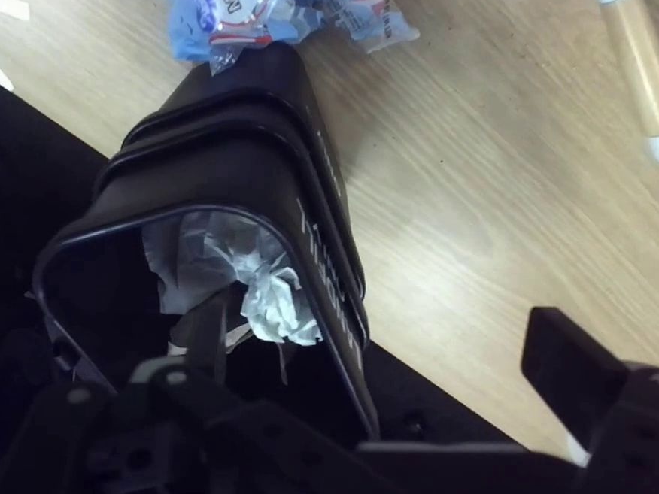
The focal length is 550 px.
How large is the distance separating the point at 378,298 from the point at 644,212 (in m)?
0.257

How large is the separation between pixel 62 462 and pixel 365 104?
43.0 cm

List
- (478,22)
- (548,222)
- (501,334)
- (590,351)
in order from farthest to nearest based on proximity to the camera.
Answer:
(501,334) > (548,222) > (478,22) > (590,351)

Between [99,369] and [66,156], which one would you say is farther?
[66,156]

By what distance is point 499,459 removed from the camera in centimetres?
9.7

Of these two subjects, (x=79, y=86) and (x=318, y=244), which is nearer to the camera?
(x=318, y=244)

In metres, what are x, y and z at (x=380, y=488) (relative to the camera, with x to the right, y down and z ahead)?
(0.007, 0.033, 0.076)

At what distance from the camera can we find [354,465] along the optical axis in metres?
0.082

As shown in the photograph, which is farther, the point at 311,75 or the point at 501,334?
the point at 501,334

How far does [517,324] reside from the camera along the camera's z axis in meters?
0.611

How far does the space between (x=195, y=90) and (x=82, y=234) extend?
0.163 m

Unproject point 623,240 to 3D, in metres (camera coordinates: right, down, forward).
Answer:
(0.275, -0.006, 0.551)

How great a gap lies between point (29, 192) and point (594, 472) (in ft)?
4.737

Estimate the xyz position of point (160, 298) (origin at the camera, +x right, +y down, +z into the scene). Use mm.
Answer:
(-107, 33, 340)

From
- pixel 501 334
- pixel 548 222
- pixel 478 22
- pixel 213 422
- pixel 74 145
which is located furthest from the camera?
pixel 74 145

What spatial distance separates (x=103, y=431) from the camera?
10.0cm

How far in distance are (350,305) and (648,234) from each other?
0.361 m

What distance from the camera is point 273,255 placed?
0.289 meters

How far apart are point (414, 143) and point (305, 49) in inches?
4.97

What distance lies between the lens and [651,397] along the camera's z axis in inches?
4.53

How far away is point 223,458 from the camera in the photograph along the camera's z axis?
3.57 inches

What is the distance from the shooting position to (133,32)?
1.467 feet

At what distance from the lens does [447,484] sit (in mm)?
89
